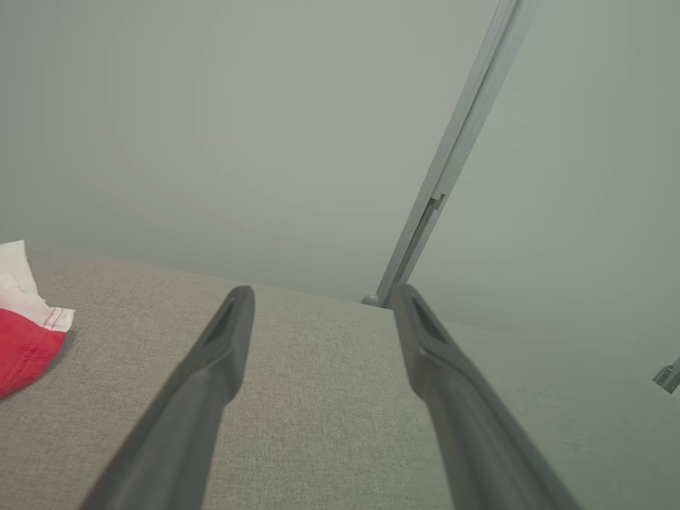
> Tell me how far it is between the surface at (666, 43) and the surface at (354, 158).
0.644 m.
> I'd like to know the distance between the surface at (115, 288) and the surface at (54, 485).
0.211 m.
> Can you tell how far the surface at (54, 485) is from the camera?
0.176 m.
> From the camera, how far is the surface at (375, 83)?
0.624 m.
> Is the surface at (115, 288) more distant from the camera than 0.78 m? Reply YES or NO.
NO.
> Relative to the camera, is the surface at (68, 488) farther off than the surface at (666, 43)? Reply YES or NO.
NO.
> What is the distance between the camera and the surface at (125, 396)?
0.237 m.
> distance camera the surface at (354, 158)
0.673 m.
